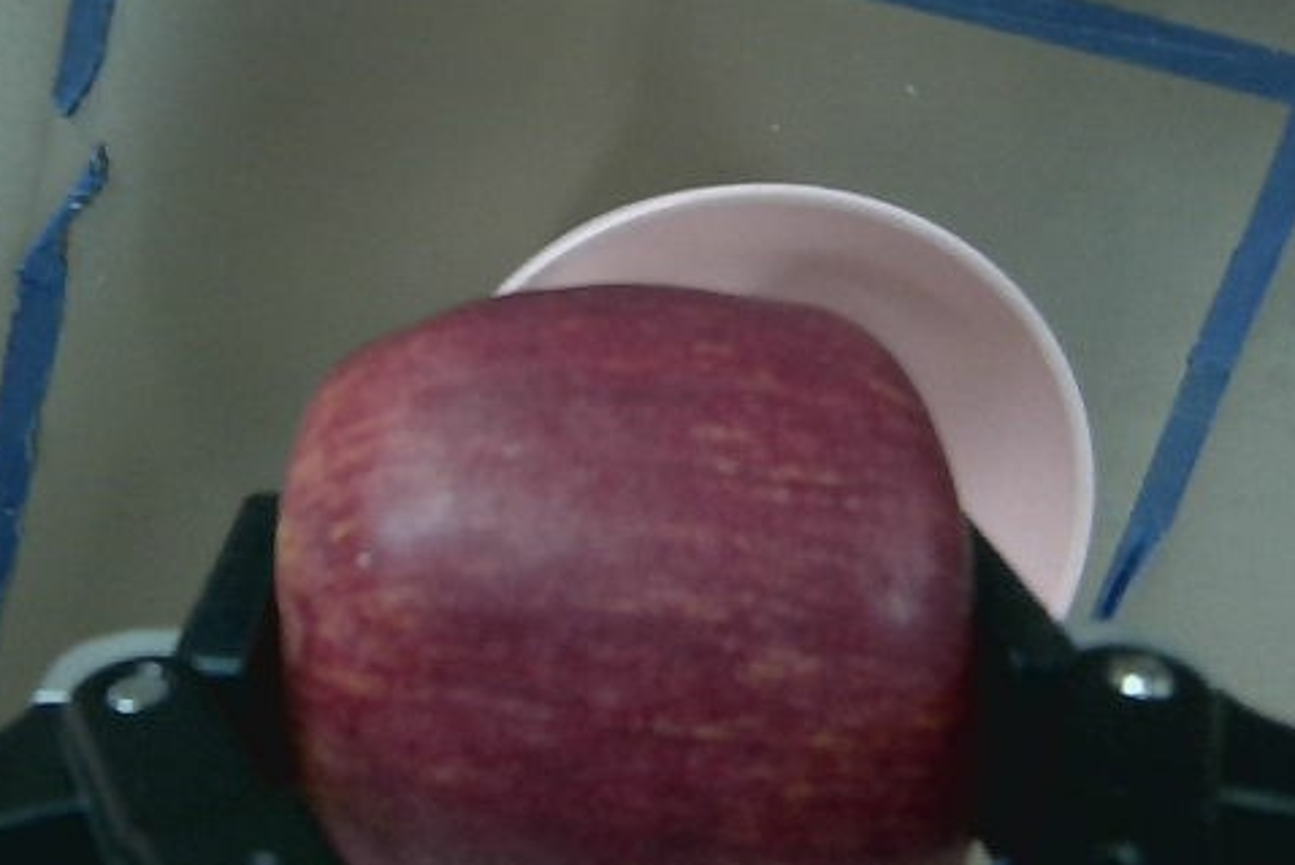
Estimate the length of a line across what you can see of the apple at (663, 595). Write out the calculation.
Actual size: about 6.5 cm
Endpoints: (280, 595), (971, 595)
Size in the image = 971 - 280 = 691 px
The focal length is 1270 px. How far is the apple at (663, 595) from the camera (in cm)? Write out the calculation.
Distance from the camera = focal length * actual size / size in the image = 1270 * 6.5 / 691 = 11.9 cm
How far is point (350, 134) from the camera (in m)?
0.253
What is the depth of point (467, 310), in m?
0.136
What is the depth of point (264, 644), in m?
0.120
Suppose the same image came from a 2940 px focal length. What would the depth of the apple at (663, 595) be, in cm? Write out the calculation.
Distance from the camera = focal length * actual size / size in the image = 2940 * 6.5 / 691 = 27.7 cm
